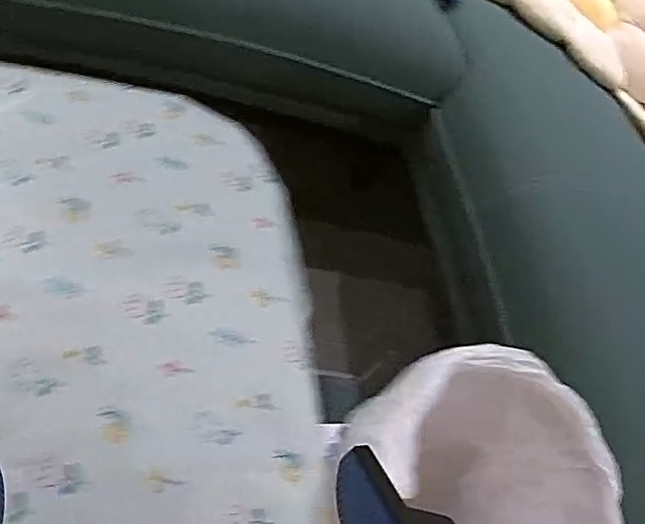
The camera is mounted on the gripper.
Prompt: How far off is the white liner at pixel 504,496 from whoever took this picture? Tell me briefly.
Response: About 48.7 cm.

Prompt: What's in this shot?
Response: A wrist-camera view of a table with a white, small-patterned cover, dark green padded seating around it, and a bin-like container with a white liner at the bottom right.

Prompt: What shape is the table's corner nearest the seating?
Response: Rounded

